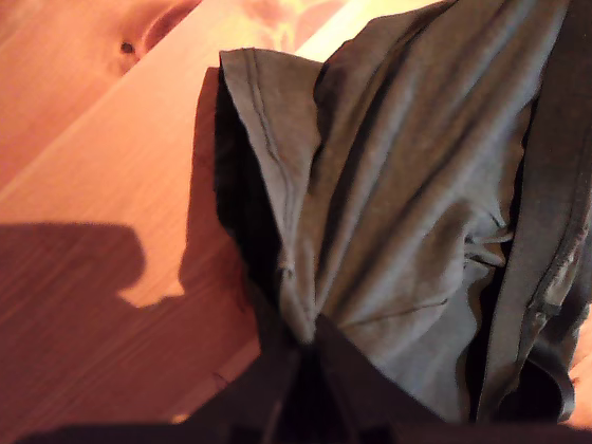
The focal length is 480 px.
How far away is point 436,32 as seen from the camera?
223mm

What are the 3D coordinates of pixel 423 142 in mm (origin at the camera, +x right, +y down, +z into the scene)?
(60, -37, 225)

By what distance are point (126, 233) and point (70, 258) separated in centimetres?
3.0

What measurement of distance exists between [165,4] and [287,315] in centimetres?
18.1

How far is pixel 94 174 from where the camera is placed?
9.36 inches

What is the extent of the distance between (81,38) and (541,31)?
0.721 feet

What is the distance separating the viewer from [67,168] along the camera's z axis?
0.236m

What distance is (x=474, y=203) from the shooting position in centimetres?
23.7

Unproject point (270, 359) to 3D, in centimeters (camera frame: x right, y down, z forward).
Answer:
(-0.6, 3.0, 10.2)

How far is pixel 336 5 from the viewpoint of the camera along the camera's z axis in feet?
0.779

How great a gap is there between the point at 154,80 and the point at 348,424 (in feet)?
0.659

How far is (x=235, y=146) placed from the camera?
234 mm

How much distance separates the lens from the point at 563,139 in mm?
235

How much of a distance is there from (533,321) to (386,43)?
156 millimetres

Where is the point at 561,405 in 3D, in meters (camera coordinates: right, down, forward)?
(0.135, 0.093, 0.241)

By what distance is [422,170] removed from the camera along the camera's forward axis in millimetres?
224

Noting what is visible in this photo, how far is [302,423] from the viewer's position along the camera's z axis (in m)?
0.112

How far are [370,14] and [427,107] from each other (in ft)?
0.187
